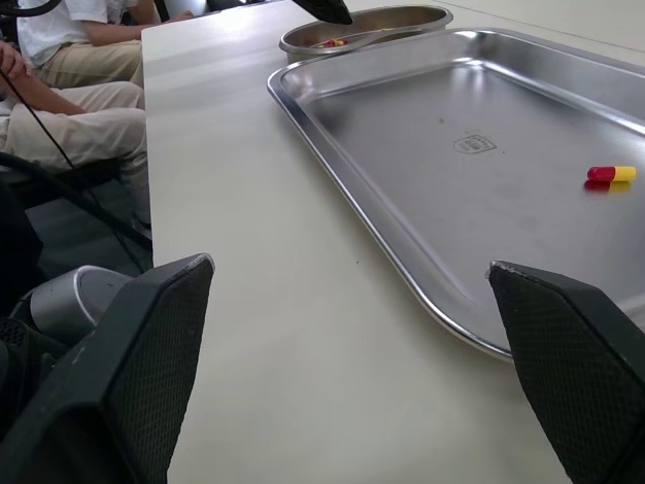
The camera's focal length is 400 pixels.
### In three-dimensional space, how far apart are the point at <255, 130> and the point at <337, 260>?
15.8 cm.

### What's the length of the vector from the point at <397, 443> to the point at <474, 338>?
3.7 cm.

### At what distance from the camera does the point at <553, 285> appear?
7.7 cm.

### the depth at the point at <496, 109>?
27.4 cm.

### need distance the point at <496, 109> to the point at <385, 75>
10.4 cm.

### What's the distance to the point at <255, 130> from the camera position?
29.2 cm.

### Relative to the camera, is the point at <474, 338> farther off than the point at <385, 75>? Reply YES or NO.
NO.

